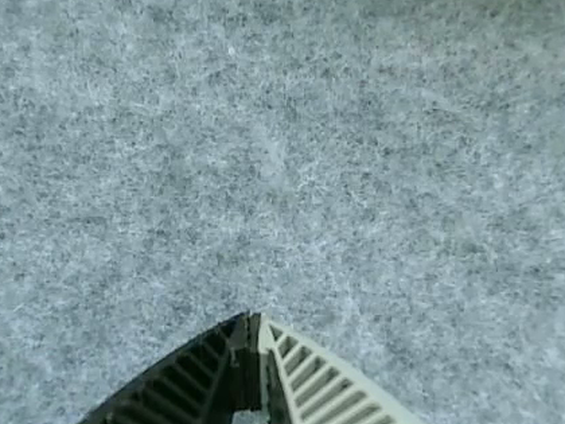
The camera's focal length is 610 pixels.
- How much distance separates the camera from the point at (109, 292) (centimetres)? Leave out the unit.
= 12.4
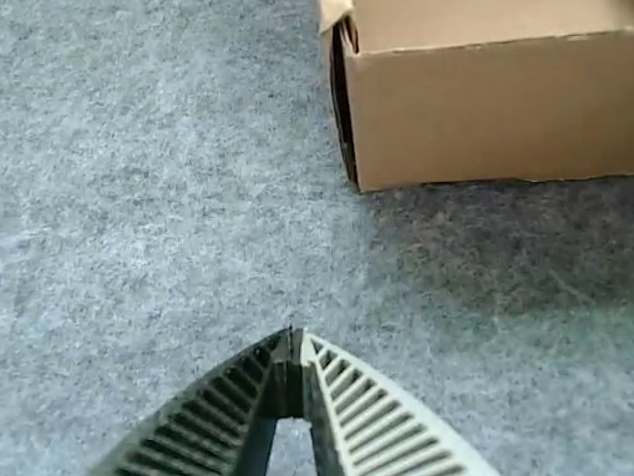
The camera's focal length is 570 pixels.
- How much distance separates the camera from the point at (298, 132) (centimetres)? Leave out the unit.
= 17.0
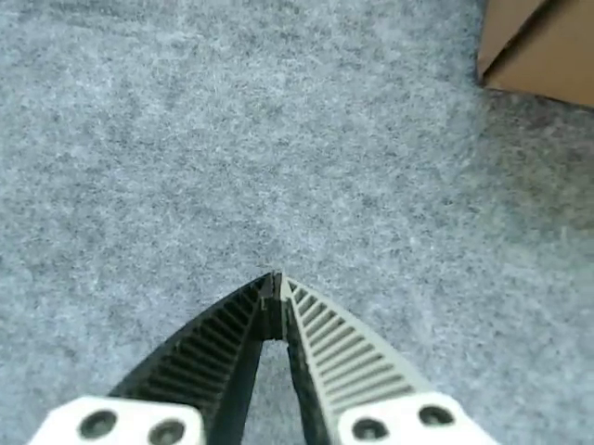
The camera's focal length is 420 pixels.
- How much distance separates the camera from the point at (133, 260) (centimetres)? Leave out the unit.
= 13.2
